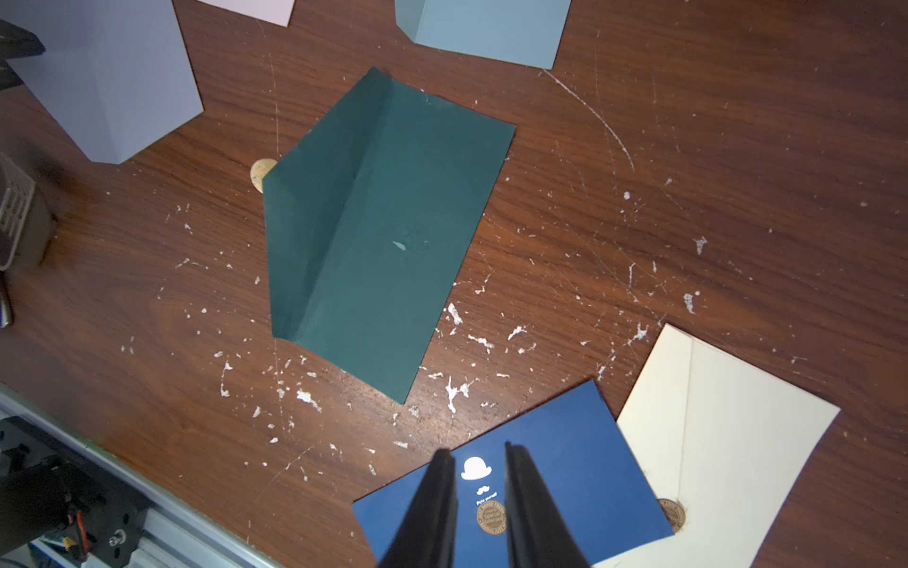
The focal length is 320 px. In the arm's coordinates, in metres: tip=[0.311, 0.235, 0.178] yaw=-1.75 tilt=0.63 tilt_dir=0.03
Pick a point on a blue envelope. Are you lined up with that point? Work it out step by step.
Blue envelope: at (591, 474)
Where the gripper would land if lowered straight down: (494, 385)
Error right in the picture ≈ 0.070 m
Error up in the picture ≈ -0.055 m
Picture right, in the arm's axes = (cos(yaw), sin(yaw)) = (cos(-1.75), sin(-1.75)) = (-0.178, -0.984)
Picture up, in the arm's axes = (-sin(yaw), cos(yaw)) = (0.984, -0.178)
Move = error right × picture right + error up × picture up = 0.070 × (-0.178, -0.984) + (-0.055) × (0.984, -0.178) = (-0.067, -0.059) m
New position = tip + move = (0.311, 0.235) + (-0.067, -0.059) = (0.244, 0.176) m
Distance to move = √((-0.067)² + (-0.059)²) = 0.089 m
Lined up (within 0.02 m)? 0.089 ≥ 0.02, so no
